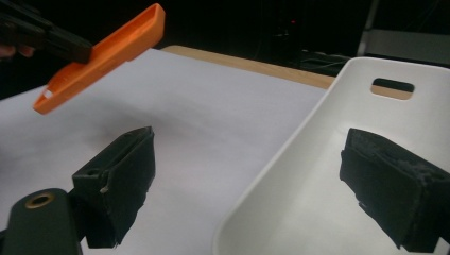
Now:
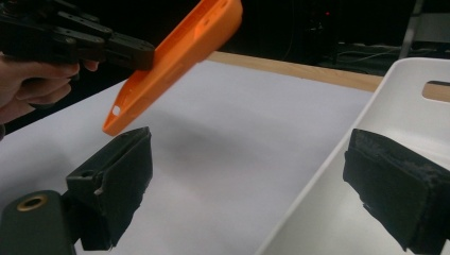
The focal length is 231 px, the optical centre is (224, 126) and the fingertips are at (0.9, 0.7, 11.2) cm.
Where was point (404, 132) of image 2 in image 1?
[356, 123]
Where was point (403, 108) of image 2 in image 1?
[355, 102]
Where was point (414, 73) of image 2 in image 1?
[364, 70]
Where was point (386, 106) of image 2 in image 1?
[341, 100]
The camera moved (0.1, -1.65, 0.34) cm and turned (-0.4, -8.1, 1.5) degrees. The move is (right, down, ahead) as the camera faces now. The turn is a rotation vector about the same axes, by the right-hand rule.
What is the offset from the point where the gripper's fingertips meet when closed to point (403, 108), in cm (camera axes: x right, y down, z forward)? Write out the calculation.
In image 1: (355, 102)
Lens distortion: small, but the parallax is too slight for a reliable depth
Estimated depth ≈ 25.9 cm
Right of the camera ≈ 20.3 cm
Down from the camera ≈ -2.0 cm
From the fingertips = (right, down, depth) - fingertips = (20.3, -2.0, 25.9) - (0.9, 0.7, 11.2) = (19.4, -2.7, 14.7) cm
Between the fingers? no
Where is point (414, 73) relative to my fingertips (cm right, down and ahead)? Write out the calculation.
In image 1: (364, 70)
Lens distortion: small, but the parallax is too slight for a reliable depth
Estimated depth ≈ 23.6 cm
Right of the camera ≈ 19.6 cm
Down from the camera ≈ -5.5 cm
From the fingertips = (right, down, depth) - fingertips = (19.6, -5.5, 23.6) - (0.9, 0.7, 11.2) = (18.7, -6.2, 12.4) cm
Between the fingers? no
